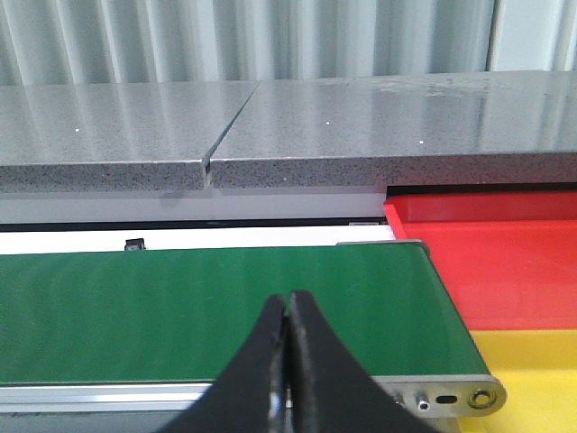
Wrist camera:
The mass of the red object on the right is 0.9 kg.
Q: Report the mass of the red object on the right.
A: The red object on the right has a mass of 0.9 kg.
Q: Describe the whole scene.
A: A large flat panel with a silvery front edge lies in the foreground, with brightly coloured surfaces to its right. Behind it, grey speckled slabs like tabletops stretch across the view. A dark, blurred pointed shape, probably part of the gripper, rises from the bottom centre.
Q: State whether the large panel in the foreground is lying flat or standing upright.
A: The panel is lying flat.
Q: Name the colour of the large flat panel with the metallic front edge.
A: The large flat panel is dark green.
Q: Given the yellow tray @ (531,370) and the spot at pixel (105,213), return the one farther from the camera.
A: the spot at pixel (105,213)
